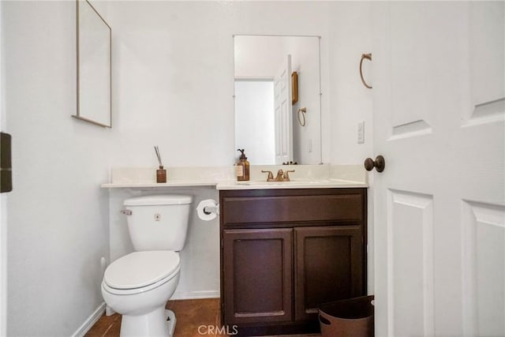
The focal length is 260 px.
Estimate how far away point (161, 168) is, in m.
1.735
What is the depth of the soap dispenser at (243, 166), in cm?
172.7
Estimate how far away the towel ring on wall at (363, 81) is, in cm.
134.0
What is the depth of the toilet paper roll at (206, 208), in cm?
155.4
